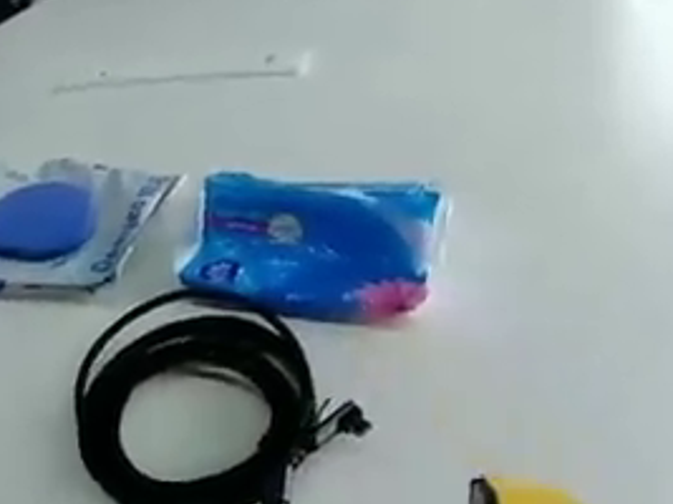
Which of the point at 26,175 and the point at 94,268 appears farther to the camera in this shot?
the point at 26,175

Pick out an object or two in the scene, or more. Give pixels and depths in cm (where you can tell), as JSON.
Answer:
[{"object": "disc bag", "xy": [39, 223], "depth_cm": 31.7}, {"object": "cable", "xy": [192, 404]}, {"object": "long pale ruler", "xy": [180, 71], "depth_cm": 53.0}, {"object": "blue packet", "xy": [311, 243], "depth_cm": 29.2}]

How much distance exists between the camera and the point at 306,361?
230 millimetres

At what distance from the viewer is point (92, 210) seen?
32.5cm

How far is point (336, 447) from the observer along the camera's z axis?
0.697 ft

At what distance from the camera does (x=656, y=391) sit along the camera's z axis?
8.67 inches

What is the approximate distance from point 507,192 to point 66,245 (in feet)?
0.94

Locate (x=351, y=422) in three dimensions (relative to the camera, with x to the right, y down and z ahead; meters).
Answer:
(0.008, 0.069, 0.209)

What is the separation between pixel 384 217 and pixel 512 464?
0.14m

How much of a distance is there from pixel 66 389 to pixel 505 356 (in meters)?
0.21

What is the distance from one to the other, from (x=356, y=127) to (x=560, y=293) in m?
0.21

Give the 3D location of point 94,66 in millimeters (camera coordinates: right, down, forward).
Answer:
(-291, -235, 581)

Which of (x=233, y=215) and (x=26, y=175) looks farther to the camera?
(x=26, y=175)

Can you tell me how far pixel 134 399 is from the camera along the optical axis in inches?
9.03

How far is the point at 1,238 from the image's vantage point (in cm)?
30.7

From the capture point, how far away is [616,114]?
42.0 centimetres

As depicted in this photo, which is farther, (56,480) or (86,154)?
(86,154)

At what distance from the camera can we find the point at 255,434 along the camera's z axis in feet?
0.71
